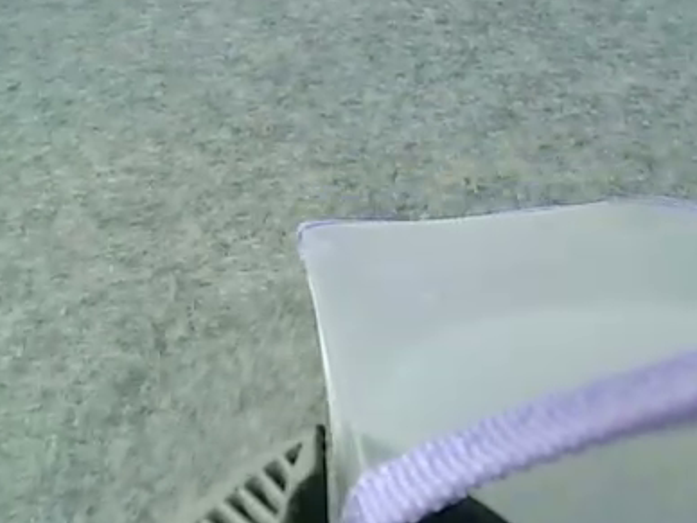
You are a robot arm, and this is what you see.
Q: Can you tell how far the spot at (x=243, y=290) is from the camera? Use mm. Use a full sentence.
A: The distance between the lens and the spot at (x=243, y=290) is 300 mm.
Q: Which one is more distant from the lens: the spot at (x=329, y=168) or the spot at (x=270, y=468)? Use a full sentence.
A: Out of the spot at (x=329, y=168) and the spot at (x=270, y=468), the one further from the camera is the spot at (x=329, y=168).
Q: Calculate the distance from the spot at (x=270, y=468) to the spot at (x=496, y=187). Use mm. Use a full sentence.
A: The direct distance between the spot at (x=270, y=468) and the spot at (x=496, y=187) works out to 225 mm.
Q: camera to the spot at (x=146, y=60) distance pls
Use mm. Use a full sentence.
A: Measured from the camera, the spot at (x=146, y=60) is 392 mm away.
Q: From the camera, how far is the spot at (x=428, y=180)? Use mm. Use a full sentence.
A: The spot at (x=428, y=180) sits 327 mm from the camera.
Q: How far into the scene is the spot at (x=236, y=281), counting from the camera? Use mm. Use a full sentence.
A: The distance from the camera to the spot at (x=236, y=281) is 303 mm.
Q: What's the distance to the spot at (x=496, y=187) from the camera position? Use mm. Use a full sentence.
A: From the look of it, the spot at (x=496, y=187) is 320 mm from the camera.
